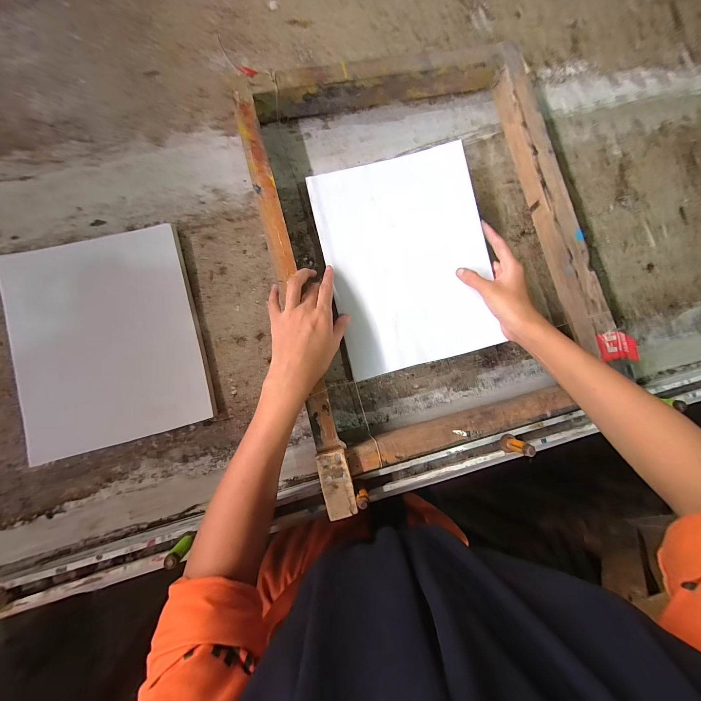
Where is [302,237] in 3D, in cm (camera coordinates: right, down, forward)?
(-6.5, -15.5, 40.5)

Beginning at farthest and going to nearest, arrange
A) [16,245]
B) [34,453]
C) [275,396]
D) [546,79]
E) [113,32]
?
[546,79], [113,32], [16,245], [34,453], [275,396]

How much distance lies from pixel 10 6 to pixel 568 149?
82.2 centimetres

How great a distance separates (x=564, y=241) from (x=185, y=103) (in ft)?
1.80

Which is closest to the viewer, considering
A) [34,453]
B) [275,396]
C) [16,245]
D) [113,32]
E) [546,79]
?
[275,396]

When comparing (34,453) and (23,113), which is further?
(23,113)

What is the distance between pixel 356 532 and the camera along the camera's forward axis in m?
0.40

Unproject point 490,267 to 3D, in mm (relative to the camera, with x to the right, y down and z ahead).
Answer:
(178, -105, 376)

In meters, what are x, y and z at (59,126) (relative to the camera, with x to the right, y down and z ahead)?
(-0.383, -0.295, 0.389)

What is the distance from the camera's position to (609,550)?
650 mm

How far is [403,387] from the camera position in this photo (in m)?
0.39

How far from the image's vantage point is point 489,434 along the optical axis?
347mm

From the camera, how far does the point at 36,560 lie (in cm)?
33.3

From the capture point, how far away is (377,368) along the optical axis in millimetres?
375

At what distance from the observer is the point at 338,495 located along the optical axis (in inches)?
12.23

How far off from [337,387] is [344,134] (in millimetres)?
364

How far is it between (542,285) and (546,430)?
8.04 inches

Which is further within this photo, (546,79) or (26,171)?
(546,79)

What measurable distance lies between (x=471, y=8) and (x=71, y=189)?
2.144 ft

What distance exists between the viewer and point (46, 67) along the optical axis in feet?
1.30

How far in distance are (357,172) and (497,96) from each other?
0.848 ft

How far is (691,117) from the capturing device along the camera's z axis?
18.98 inches
